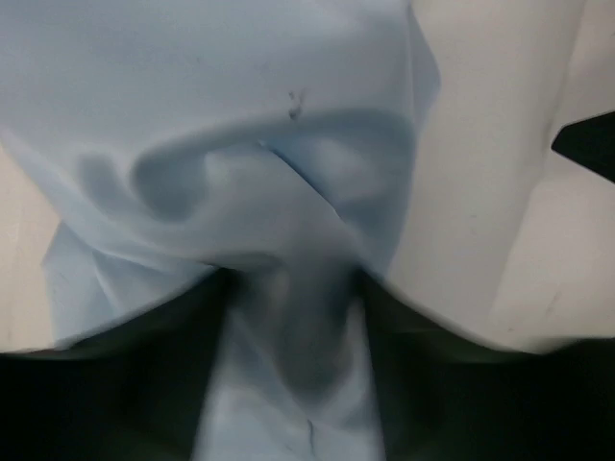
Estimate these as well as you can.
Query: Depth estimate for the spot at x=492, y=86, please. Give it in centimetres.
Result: Around 34.5 centimetres.
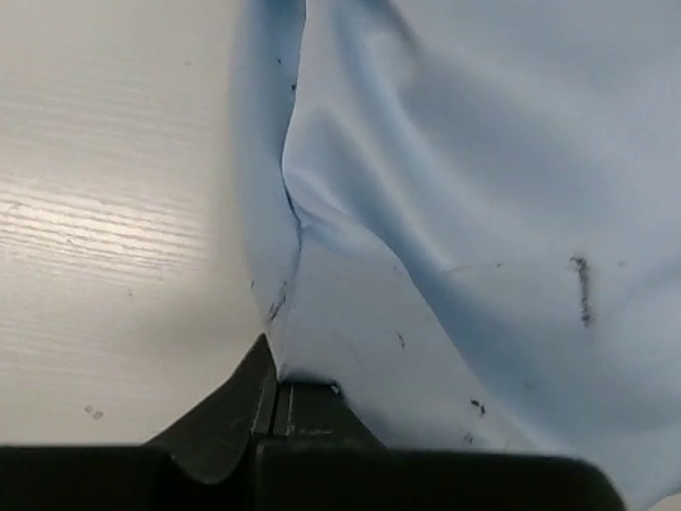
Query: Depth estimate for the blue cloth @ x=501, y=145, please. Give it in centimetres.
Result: Around 24.1 centimetres.
